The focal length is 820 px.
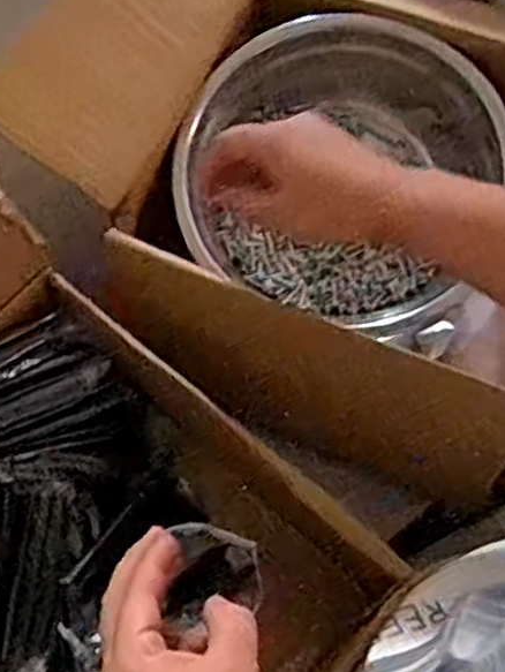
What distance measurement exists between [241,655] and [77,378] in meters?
0.246

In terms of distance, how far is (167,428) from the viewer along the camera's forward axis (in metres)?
0.614

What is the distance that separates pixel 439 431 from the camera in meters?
0.575

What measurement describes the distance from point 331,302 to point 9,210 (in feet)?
0.860

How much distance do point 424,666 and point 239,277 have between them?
0.333 metres

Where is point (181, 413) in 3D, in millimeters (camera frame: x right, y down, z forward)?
(-55, 59, 622)

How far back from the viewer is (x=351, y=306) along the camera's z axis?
25.34 inches

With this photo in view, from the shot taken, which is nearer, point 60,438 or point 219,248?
point 60,438

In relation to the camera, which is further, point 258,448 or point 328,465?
point 328,465

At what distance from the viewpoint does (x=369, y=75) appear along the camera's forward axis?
27.16 inches

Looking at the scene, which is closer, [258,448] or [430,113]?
[258,448]

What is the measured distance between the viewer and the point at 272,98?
2.414 ft

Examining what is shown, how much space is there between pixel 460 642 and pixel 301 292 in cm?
31.5

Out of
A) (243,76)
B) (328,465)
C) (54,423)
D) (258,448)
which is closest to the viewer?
(258,448)

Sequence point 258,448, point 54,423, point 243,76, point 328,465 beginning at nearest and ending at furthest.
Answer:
point 258,448
point 54,423
point 328,465
point 243,76

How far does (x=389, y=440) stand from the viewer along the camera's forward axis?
597 millimetres

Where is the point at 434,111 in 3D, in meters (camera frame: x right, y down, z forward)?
(0.145, -0.182, 0.675)

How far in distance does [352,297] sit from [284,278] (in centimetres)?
5.5

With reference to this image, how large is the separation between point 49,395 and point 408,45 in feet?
1.275

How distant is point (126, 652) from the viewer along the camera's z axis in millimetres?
373

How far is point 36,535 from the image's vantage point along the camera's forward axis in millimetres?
530

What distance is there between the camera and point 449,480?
1.971 ft

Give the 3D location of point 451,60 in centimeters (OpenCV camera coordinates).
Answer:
(15.0, -21.0, 63.9)
